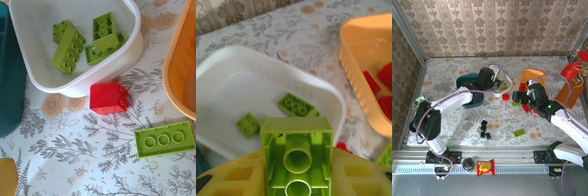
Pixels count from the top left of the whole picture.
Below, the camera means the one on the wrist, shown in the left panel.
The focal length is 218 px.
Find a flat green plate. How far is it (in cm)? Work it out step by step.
Pixel: (165, 139)
Edge pixels: (135, 145), (193, 134)
Size in pixels = sqrt((193 - 135)^2 + (145 - 134)^2) = 59 px
Real size ≈ 6.5 cm
Depth = focal length * real size / size in pixels = 218 * 6.5 / 59 = 24.0 cm
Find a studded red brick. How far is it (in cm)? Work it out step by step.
Pixel: (108, 98)
Edge pixels: (90, 99), (128, 96)
Size in pixels = sqrt((128 - 90)^2 + (99 - 96)^2) = 38 px
Real size ≈ 5.0 cm
Depth = focal length * real size / size in pixels = 218 * 5.0 / 38 = 28.7 cm
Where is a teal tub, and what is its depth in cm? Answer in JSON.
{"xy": [8, 86], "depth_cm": 32.1}
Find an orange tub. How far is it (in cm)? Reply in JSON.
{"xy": [186, 58], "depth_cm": 25.2}
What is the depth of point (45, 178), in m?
0.30
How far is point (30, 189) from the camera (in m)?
0.30
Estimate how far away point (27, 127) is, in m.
0.34
